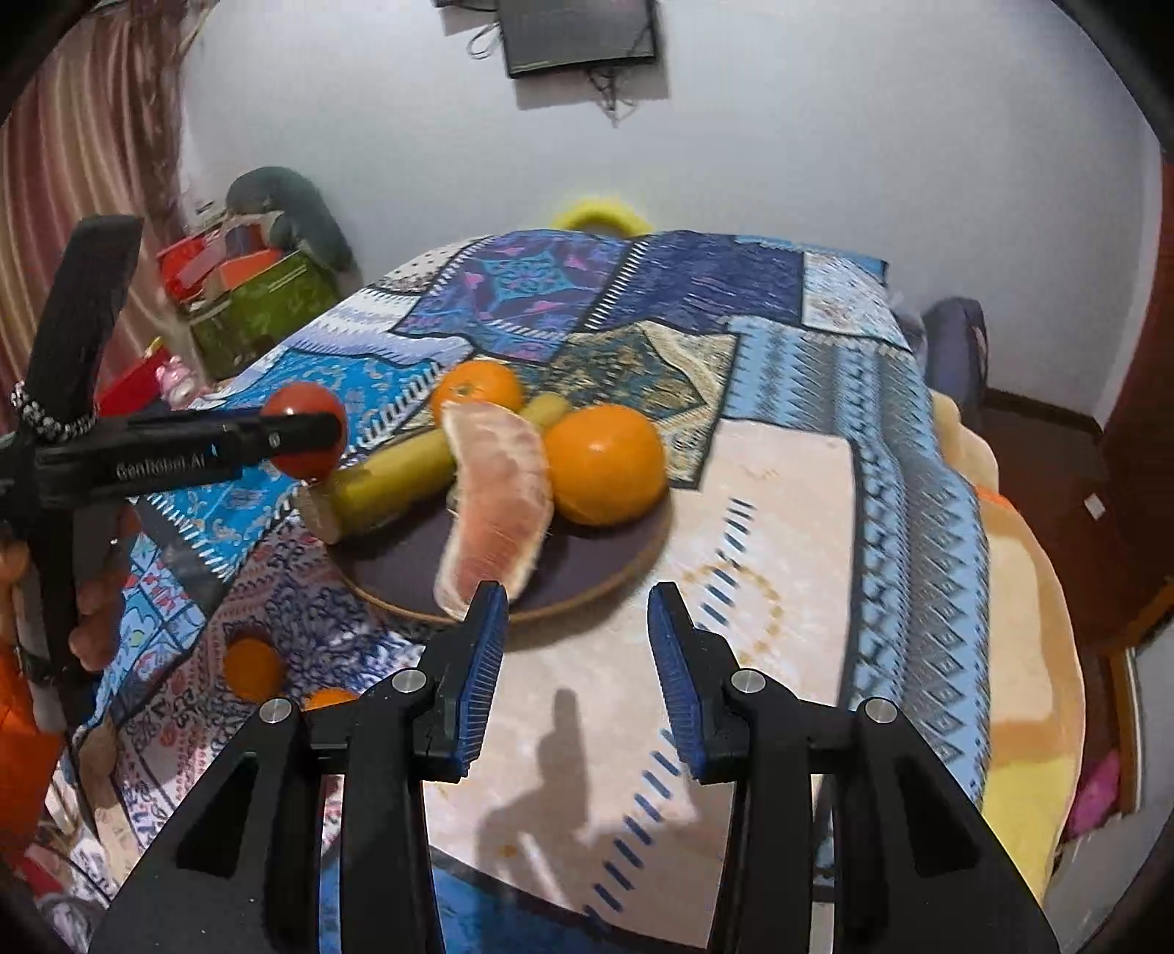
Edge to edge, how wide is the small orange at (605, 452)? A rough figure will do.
6 cm.
